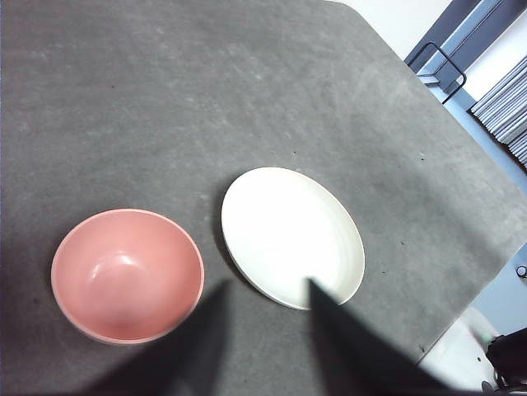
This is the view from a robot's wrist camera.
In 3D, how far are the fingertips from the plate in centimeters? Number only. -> 35.7
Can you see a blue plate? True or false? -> false
